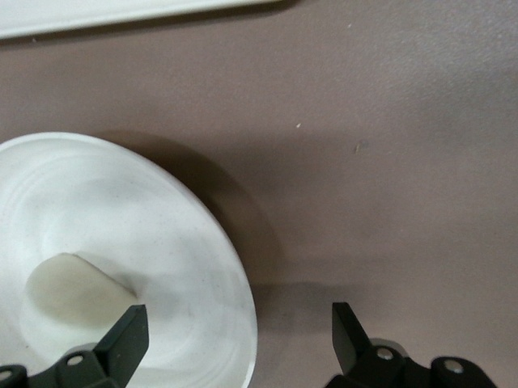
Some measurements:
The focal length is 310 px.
[request] Does the bun near [69, 290] fall inside the left half of the frame?
[reply] Yes
[request] From the point of view of a person staring straight into this camera, is the plate near [162, 218] toward their left or right?
[reply] Right
[request] Panning which way, left or right, would bring the bun near [69, 290] through the centre of the view before it exits?
[reply] Left
[request] Which thirds line would the tray near [122, 14] have to cross the centre of the frame to reach: right or left?
[reply] Right
